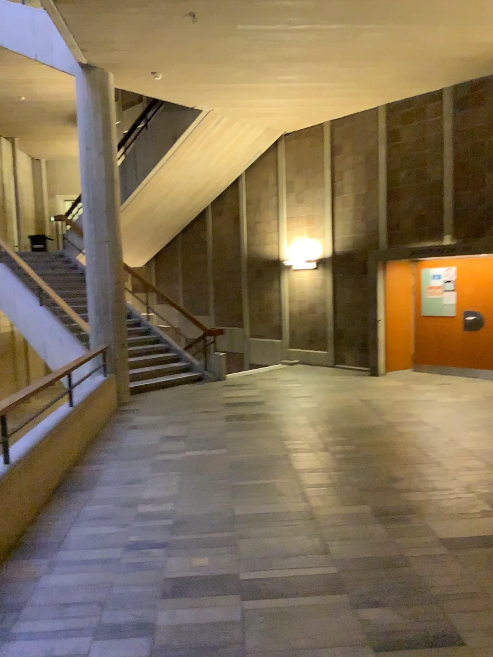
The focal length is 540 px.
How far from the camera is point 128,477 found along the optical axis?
4.81m

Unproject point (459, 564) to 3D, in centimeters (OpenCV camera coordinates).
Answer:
(128, 145, 325)

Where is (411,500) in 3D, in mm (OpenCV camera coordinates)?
(1257, 1362, 4137)

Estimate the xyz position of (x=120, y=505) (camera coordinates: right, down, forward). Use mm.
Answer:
(-971, 1435, 4238)

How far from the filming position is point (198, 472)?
4.89 meters

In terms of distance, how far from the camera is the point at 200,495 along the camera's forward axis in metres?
4.41

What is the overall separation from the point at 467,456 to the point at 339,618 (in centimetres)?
240

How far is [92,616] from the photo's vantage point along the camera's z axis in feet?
9.48

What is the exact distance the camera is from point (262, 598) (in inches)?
118

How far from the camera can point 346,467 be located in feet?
15.6

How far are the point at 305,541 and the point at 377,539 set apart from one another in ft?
1.55

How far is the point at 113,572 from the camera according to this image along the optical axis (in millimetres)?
3287

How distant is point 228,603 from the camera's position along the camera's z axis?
2.96 m

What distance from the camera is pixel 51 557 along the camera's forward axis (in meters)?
3.49
